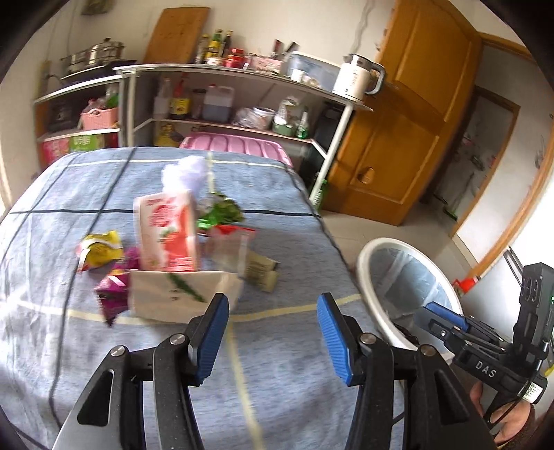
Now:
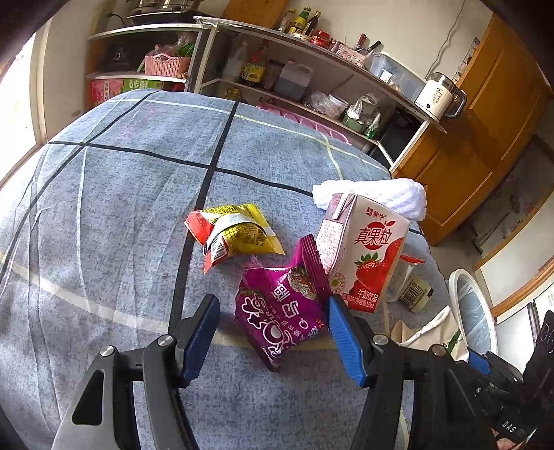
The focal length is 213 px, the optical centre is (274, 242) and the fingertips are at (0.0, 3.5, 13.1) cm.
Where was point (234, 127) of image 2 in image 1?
[126, 172]
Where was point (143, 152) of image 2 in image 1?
[61, 210]
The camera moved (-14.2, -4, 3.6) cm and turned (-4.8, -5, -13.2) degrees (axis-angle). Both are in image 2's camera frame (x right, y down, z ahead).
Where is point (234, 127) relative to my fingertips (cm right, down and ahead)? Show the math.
Same point in image 1: (126, 172)
Lens distortion: too large to triangulate
Depth by eye ≈ 26.4 cm
Right of the camera ≈ -5.6 cm
Down from the camera ≈ -16.0 cm
From the fingertips = (right, down, depth) - fingertips = (-5.6, -16.0, 26.4) - (0.0, 3.5, 13.1) = (-5.6, -19.5, 13.3) cm
Between the fingers? no
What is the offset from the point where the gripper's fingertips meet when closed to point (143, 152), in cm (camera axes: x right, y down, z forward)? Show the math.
Same point in image 1: (61, 210)
Lens distortion: too large to triangulate
Depth by eye ≈ 17.4 cm
Right of the camera ≈ -13.5 cm
Down from the camera ≈ -9.2 cm
From the fingertips = (right, down, depth) - fingertips = (-13.5, -9.2, 17.4) - (0.0, 3.5, 13.1) = (-13.5, -12.7, 4.3) cm
Between the fingers? no
